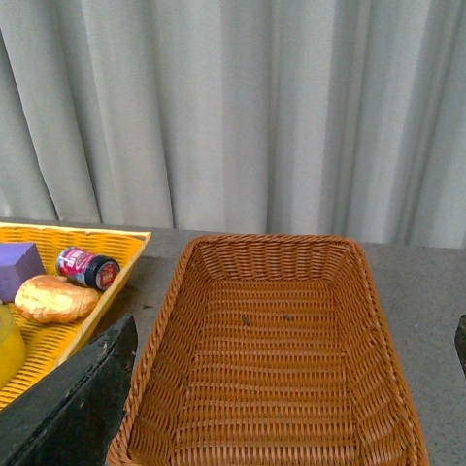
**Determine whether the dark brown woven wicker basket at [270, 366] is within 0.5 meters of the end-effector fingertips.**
Yes

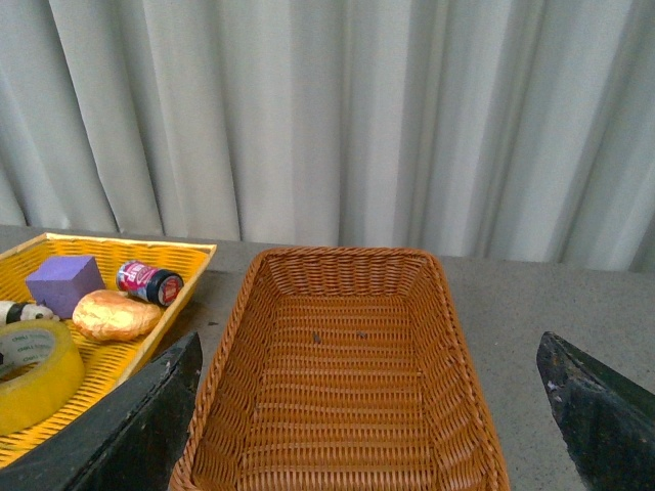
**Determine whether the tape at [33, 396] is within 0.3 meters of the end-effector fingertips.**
No

